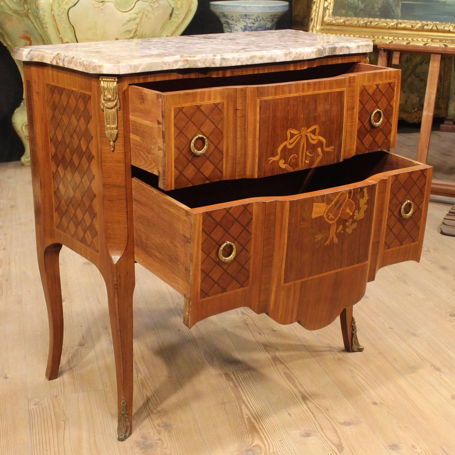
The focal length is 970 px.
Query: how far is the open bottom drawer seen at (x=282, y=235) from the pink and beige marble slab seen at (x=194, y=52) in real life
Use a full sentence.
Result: Between the pink and beige marble slab seen at (x=194, y=52) and the open bottom drawer seen at (x=282, y=235), the distance is 0.43 meters.
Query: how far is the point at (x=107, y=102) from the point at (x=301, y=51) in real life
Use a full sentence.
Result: Between the point at (x=301, y=51) and the point at (x=107, y=102), the distance is 0.47 meters.
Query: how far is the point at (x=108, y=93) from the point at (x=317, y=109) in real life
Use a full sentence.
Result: Between the point at (x=317, y=109) and the point at (x=108, y=93), the distance is 0.45 meters.
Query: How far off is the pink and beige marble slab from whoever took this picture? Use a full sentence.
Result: The distance between the lens and the pink and beige marble slab is 2.02 meters.
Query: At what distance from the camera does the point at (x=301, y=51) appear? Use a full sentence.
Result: From the look of it, the point at (x=301, y=51) is 2.10 meters from the camera.
